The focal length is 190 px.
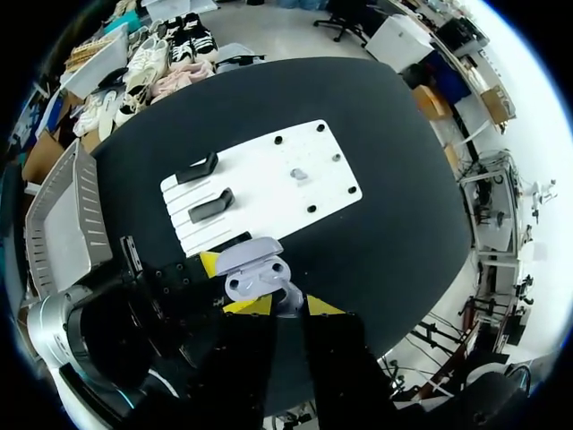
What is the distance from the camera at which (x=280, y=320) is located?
281 mm

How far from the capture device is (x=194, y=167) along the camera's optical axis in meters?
0.233

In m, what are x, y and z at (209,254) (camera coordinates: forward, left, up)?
(0.131, 0.060, -0.022)

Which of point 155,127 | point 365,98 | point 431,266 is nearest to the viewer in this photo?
point 155,127

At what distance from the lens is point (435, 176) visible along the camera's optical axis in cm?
37.3

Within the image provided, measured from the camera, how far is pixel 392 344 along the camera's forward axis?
330 millimetres

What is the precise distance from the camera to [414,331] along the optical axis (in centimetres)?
92.4

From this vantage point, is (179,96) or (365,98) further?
(365,98)

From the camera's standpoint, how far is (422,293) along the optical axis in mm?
350

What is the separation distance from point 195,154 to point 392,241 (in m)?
0.387

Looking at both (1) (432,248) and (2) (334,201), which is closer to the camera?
(2) (334,201)

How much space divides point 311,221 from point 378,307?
0.734 ft

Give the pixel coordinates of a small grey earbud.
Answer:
(288, 295)

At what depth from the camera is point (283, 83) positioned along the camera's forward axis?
0.297 meters

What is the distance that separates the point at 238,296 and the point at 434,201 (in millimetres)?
476

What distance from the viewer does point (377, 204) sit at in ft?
1.063

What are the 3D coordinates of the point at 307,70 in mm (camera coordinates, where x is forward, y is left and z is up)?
(311, -37, 339)

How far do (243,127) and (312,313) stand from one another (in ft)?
0.971
